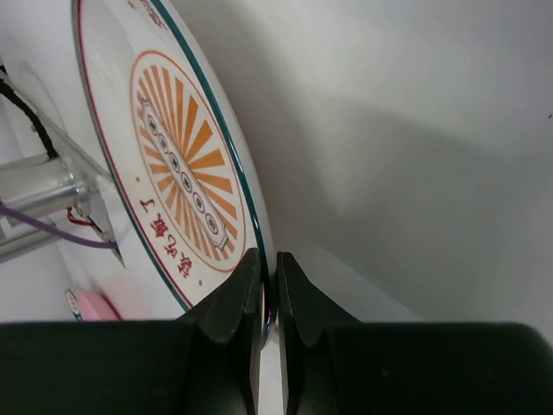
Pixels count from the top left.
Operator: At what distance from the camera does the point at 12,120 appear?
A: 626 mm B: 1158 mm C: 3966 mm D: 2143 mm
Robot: A
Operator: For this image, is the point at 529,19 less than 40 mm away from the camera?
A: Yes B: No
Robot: B
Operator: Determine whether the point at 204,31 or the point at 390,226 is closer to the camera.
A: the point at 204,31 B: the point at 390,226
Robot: B
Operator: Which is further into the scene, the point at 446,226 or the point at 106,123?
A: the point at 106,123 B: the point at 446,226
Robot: A
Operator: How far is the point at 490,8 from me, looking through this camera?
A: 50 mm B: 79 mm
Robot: B
